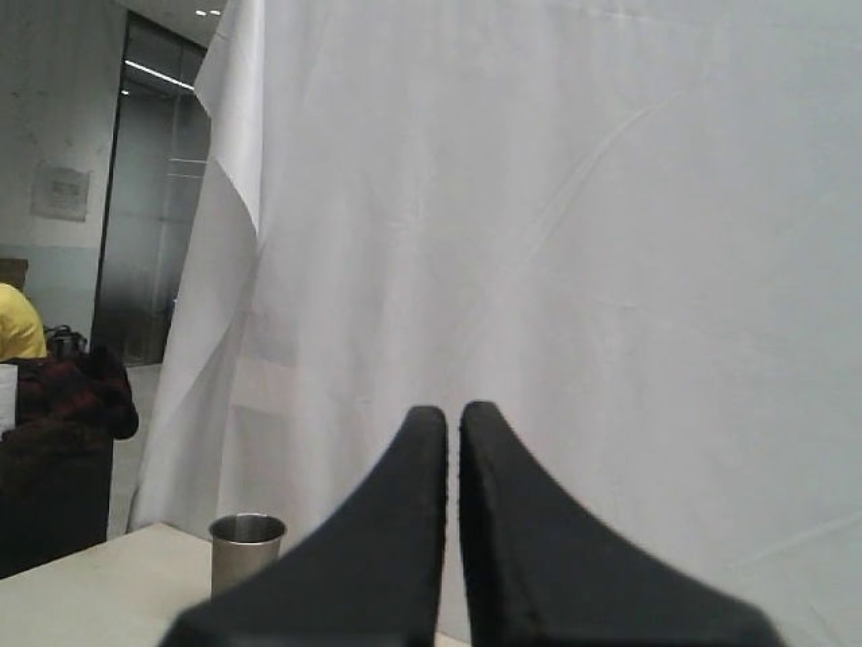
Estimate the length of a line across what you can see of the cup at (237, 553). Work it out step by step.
Physical size ~ 7.7 cm
Opposite edges: (212, 554), (278, 553)
Size in the image = sqrt((278 - 212)**2 + (554 - 553)**2) = 66 px
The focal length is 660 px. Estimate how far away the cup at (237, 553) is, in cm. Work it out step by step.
Distance = focal length * physical size / size in the image = 660 * 7.7 / 66 = 77.0 cm
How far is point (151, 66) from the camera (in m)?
5.37
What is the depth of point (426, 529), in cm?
7.5
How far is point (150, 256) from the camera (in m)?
5.52
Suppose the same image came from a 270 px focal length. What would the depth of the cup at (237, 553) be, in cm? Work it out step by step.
Distance = focal length * physical size / size in the image = 270 * 7.7 / 66 = 31.5 cm
